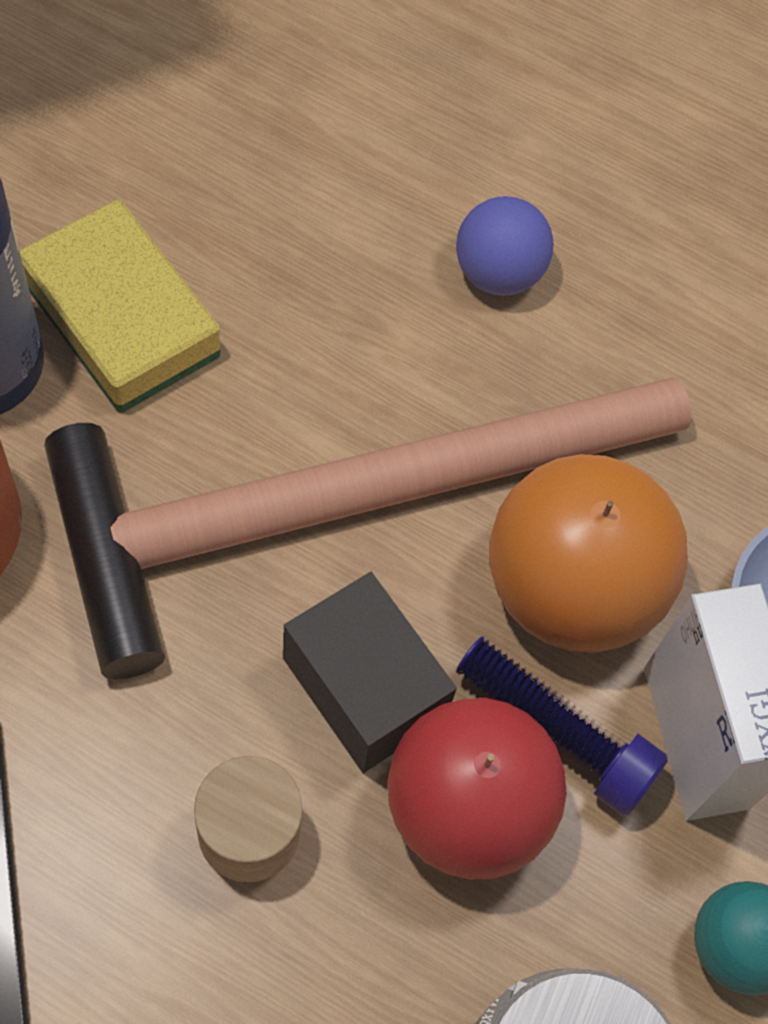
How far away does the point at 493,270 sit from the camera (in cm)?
72.0

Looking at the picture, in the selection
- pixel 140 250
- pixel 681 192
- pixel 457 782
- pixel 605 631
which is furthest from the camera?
pixel 681 192

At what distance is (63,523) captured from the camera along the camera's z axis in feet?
2.200

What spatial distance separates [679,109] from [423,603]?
0.310m

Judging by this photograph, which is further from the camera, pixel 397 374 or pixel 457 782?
pixel 397 374

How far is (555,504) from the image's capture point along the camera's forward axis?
24.60 inches

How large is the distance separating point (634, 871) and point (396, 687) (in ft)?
0.409

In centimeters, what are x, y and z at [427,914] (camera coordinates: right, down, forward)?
(1.7, 16.0, 62.4)

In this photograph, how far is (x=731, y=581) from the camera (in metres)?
0.696

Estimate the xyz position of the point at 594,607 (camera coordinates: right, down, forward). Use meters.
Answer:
(0.083, 0.038, 0.619)

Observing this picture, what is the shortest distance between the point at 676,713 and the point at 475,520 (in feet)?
0.416

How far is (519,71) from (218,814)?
0.426 meters

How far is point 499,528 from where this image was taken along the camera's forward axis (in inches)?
25.28

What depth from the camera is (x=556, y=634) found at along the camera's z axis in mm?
634

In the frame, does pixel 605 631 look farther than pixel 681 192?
No

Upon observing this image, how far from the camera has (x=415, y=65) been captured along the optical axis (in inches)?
31.84

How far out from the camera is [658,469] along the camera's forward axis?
0.717 metres
